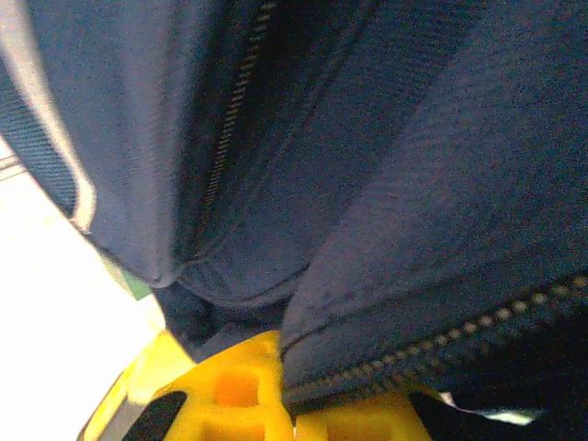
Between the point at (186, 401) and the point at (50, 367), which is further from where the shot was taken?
point at (50, 367)
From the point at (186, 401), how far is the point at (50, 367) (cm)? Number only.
72.4
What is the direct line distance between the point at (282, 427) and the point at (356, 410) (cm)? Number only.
1.3
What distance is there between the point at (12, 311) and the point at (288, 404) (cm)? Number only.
75.5
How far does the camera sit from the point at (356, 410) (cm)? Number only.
5.9
